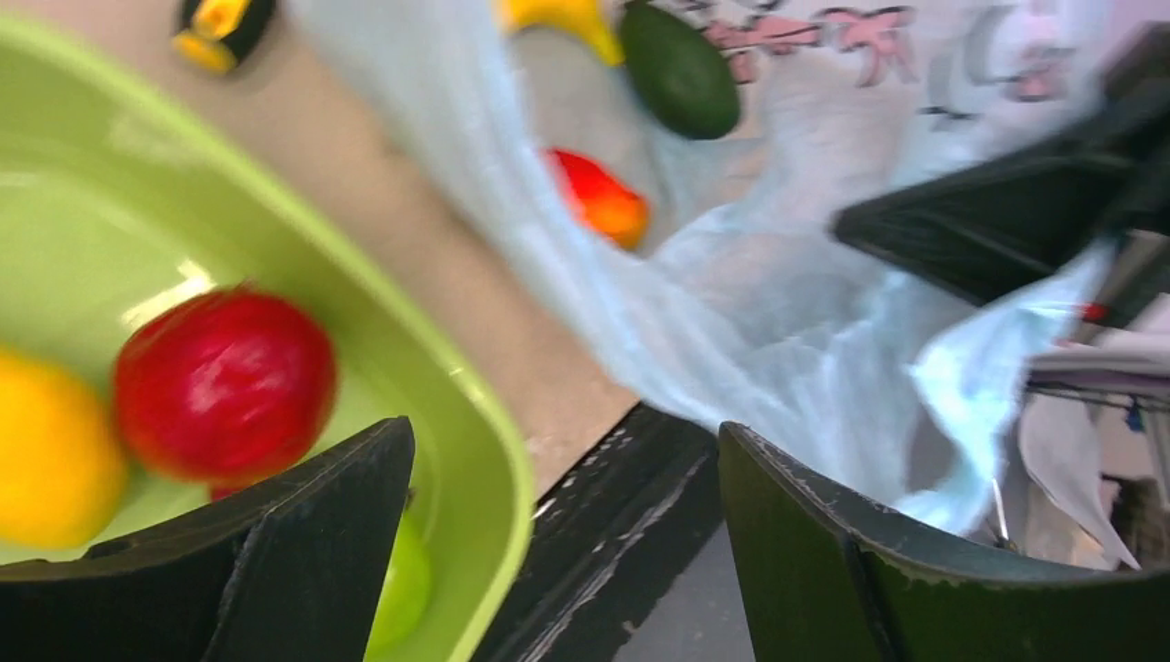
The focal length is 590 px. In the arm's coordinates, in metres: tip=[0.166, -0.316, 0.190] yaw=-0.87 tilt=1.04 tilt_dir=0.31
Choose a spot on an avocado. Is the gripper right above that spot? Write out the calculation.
Avocado: pixel (679, 71)
Going straight down, the gripper lands at: (386, 406)
Gap right in the image ≈ 0.152 m
Gap up in the image ≈ 0.197 m
Image right, in the arm's axes = (cos(yaw), sin(yaw)) = (cos(-0.87), sin(-0.87)) = (0.645, -0.764)
Image up, in the arm's axes = (-sin(yaw), cos(yaw)) = (0.764, 0.645)
Move = gap right × image right + gap up × image up = 0.152 × (0.645, -0.764) + 0.197 × (0.764, 0.645) = (0.249, 0.011) m
Goal = tip + move = (0.166, -0.316) + (0.249, 0.011) = (0.415, -0.305) m
Distance to move = √(0.249² + 0.011²) = 0.249 m
Lined up (within 0.02 m)? 0.249 ≥ 0.02, so no
